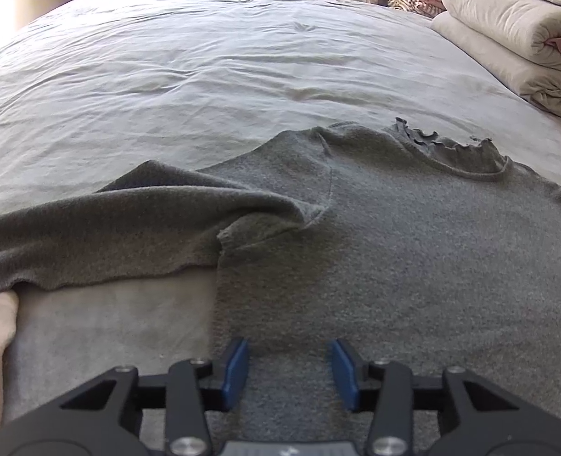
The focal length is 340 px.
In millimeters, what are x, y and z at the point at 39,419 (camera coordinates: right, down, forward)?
(-60, 44, 59)

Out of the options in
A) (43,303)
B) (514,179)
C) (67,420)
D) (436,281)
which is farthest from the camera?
(514,179)

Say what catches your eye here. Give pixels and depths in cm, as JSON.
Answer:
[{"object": "dark grey knit sweater", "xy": [431, 255], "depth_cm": 20.8}]

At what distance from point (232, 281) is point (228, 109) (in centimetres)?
21.1

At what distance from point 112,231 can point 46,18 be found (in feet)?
4.573

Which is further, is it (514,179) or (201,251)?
(514,179)

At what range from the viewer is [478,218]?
0.243 meters

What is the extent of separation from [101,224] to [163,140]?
126mm

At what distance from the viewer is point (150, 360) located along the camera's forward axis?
148mm

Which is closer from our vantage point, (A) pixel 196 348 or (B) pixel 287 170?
(A) pixel 196 348

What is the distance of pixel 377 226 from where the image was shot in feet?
0.722

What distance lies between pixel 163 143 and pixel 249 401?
0.226 meters

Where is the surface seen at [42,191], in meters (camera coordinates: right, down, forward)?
(-0.192, -0.035, 0.229)

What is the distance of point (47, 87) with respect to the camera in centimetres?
38.7

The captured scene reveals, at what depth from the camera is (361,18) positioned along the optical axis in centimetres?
83.5

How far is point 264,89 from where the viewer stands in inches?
14.79

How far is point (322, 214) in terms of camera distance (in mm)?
215

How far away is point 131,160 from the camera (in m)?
0.261
